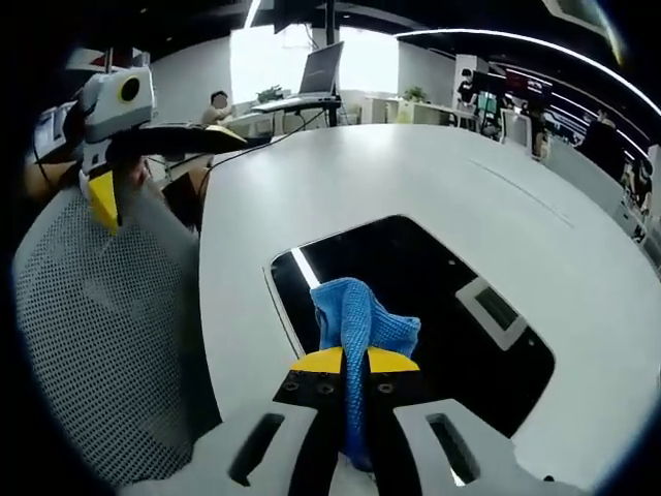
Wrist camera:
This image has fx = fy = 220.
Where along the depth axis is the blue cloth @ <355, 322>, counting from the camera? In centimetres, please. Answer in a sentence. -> That's 11.2cm.
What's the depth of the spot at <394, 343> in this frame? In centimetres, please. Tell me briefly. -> About 11.7cm.
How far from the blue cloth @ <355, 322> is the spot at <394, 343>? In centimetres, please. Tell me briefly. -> 2.8cm or so.
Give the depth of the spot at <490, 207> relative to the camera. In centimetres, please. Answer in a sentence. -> Its depth is about 27.3cm.
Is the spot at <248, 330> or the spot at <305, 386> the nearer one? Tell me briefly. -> the spot at <305, 386>
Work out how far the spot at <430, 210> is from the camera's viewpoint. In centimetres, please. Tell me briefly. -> Depth: 25.6cm.
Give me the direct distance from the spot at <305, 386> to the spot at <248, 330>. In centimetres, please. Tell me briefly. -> About 9.2cm.
